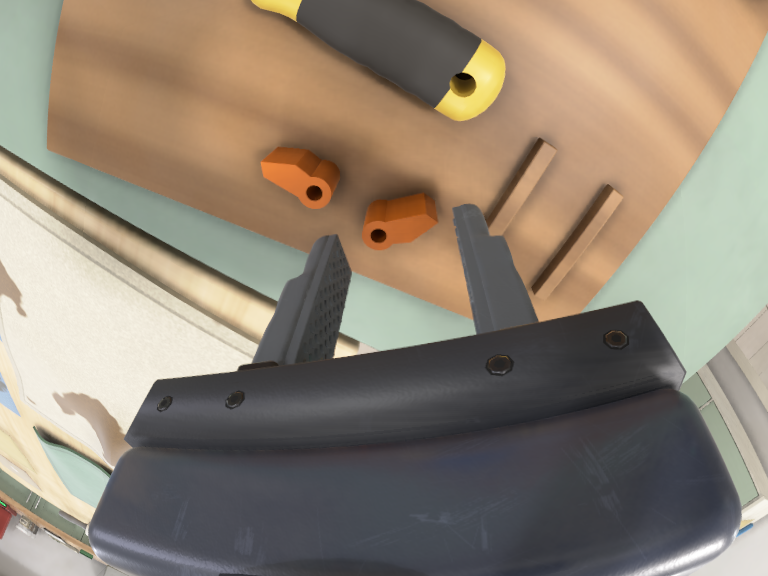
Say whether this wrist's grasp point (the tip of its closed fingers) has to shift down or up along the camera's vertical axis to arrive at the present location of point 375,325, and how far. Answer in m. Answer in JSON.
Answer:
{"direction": "down", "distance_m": 0.042}

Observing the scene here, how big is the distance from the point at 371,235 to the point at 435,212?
29mm

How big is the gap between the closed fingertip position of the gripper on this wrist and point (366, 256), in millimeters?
43

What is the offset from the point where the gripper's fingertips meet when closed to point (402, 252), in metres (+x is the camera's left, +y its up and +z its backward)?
(-0.003, -0.001, -0.037)

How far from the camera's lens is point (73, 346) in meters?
0.27

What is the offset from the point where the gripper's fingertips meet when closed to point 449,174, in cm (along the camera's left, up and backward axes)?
(-2.3, 3.2, -1.2)

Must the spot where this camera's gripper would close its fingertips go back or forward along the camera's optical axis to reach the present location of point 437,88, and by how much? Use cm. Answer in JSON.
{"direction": "back", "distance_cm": 3.6}

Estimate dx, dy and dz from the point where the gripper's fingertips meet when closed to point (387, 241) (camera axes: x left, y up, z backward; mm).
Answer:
(5, 1, -7)

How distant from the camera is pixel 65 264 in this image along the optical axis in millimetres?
214

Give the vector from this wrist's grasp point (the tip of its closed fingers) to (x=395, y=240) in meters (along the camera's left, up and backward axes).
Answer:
(0.001, 0.001, -0.007)

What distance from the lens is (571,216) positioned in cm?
17.4

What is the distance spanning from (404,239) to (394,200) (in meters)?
0.02

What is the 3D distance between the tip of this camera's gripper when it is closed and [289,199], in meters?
0.06

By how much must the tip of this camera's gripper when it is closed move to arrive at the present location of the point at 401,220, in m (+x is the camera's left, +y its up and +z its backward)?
(-0.001, 0.009, -0.001)

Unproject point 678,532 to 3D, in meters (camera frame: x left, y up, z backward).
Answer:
(-0.034, -0.028, -0.029)

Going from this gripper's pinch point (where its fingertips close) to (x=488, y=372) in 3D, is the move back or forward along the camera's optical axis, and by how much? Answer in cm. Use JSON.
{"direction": "back", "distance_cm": 9.5}

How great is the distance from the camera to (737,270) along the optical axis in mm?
191

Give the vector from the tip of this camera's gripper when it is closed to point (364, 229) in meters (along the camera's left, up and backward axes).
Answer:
(0.014, 0.005, -0.005)

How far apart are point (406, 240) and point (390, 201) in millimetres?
24

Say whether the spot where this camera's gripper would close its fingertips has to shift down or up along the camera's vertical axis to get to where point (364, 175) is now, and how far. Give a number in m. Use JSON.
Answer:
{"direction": "up", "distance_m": 0.032}
